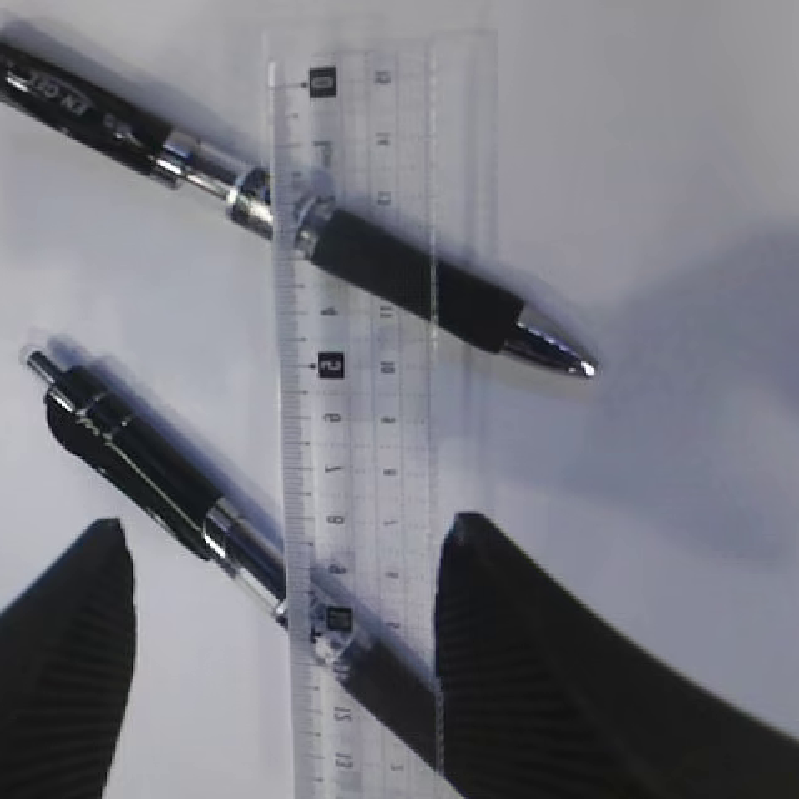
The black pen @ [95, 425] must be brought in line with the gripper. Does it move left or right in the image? right
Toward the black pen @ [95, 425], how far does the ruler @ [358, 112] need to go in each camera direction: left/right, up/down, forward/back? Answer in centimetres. left by 5.3 cm / down by 5.9 cm / forward by 1.9 cm
